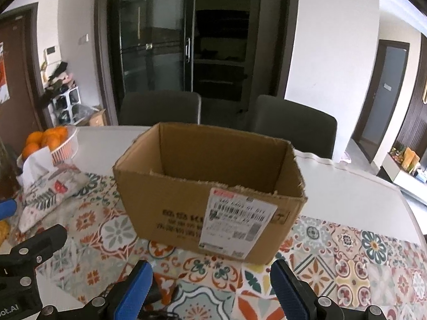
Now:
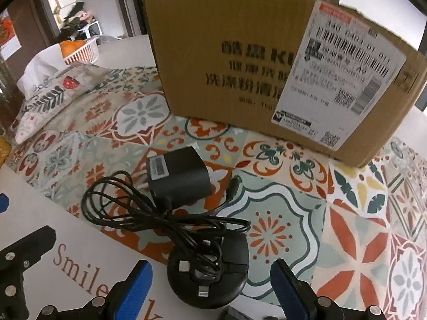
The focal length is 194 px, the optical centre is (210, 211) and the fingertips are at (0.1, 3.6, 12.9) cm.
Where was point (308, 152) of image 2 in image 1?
[226, 261]
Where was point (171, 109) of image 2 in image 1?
[138, 234]
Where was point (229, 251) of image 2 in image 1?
out of view
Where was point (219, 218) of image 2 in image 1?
[166, 312]
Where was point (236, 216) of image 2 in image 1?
[178, 308]
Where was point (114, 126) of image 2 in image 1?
[100, 240]
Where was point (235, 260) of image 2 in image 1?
out of view
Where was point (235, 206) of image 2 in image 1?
[178, 302]
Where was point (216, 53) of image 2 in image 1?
[160, 214]
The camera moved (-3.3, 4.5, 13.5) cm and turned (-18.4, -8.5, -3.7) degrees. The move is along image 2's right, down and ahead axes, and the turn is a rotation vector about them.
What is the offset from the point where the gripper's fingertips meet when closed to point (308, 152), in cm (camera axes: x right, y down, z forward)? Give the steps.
Same point in image 1: (226, 261)
Lens distortion: too large to triangulate
Estimated depth ≈ 18.0 cm
Right of the camera ≈ 10.4 cm
Down from the camera ≈ -6.2 cm
Offset = (right, down, depth) − fingertips = (10.4, -6.2, 18.0) − (0.1, 3.6, 12.9) = (10.3, -9.8, 5.1) cm
Between the fingers? no
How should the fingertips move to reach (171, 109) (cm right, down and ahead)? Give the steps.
Same point in image 1: (138, 234)
Lens distortion: too large to triangulate
Estimated depth ≈ 19.9 cm
Right of the camera ≈ -4.5 cm
Down from the camera ≈ -11.9 cm
Offset = (right, down, depth) − fingertips = (-4.5, -11.9, 19.9) − (0.1, 3.6, 12.9) = (-4.6, -15.5, 7.0) cm
Between the fingers? no
